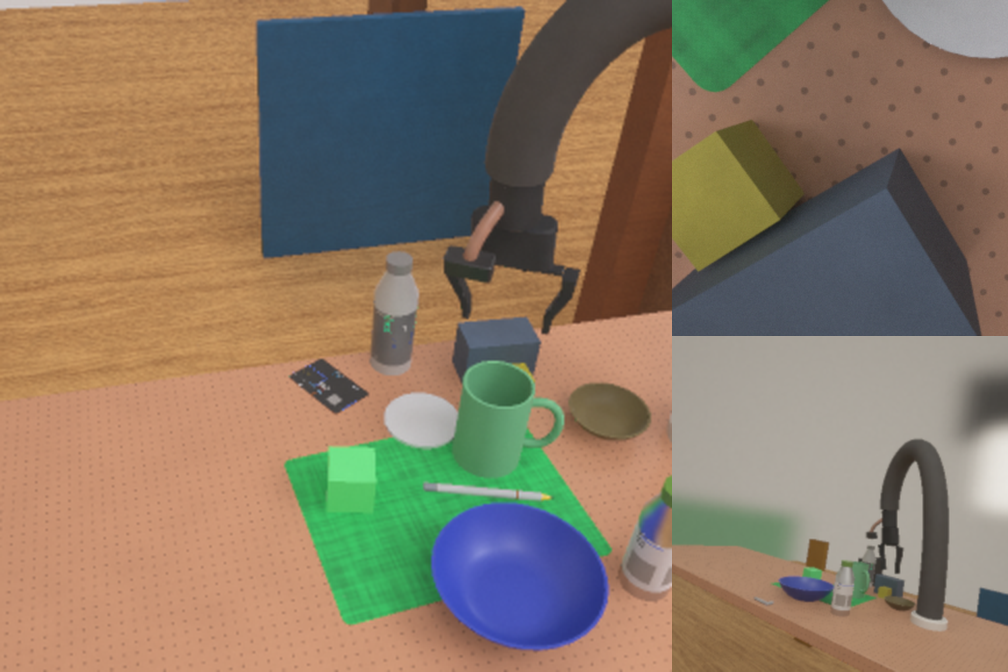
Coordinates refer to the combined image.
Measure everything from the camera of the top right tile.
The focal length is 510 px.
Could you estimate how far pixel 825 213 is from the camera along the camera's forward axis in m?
0.140

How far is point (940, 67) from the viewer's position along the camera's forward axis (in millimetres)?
173

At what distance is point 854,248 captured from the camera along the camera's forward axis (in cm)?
12.7

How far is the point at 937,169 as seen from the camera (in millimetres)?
180

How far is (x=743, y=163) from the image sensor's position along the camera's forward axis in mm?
160

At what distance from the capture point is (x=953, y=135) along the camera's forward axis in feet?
0.580

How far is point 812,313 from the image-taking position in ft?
0.434

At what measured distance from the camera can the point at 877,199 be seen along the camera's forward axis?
0.405ft
